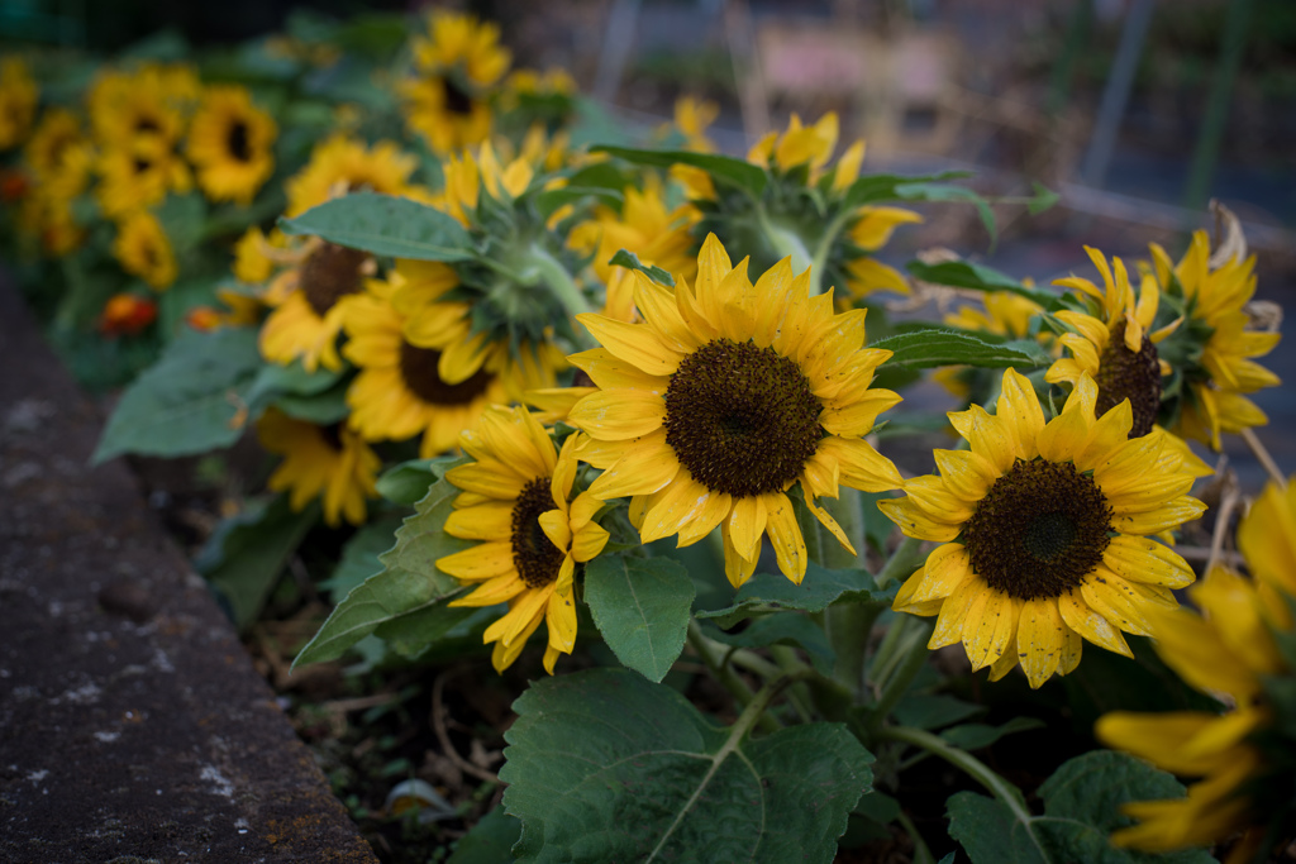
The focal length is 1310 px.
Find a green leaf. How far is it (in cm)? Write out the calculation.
Location: (797, 595)
Edges: (696, 612), (896, 587)
Apparent size = √((896 − 696)² + (612 − 587)²) = 202 px
Actual size ≈ 7.9 cm
Distance = focal length × actual size / apparent size = 1310 × 7.9 / 202 = 51.2 cm
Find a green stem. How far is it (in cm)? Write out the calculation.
Location: (962, 765)
Edges: (882, 726), (1032, 816)
Apparent size = √((1032 − 882)² + (816 − 726)²) = 175 px
Actual size ≈ 7.7 cm
Distance = focal length × actual size / apparent size = 1310 × 7.7 / 175 = 57.6 cm
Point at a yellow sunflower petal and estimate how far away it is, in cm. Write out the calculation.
Location: (1039, 639)
Edges: (1037, 687), (1042, 597)
Apparent size = √((1042 − 1037)² + (687 − 597)²) = 90 px
Actual size ≈ 3.5 cm
Distance = focal length × actual size / apparent size = 1310 × 3.5 / 90 = 50.9 cm
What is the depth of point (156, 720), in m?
0.644
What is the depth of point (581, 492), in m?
0.537
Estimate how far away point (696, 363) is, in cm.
51.8
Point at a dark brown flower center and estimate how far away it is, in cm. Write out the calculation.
Location: (742, 418)
Edges: (684, 361), (800, 475)
Apparent size = √((800 − 684)² + (475 − 361)²) = 163 px
Actual size ≈ 6.4 cm
Distance = focal length × actual size / apparent size = 1310 × 6.4 / 163 = 51.4 cm
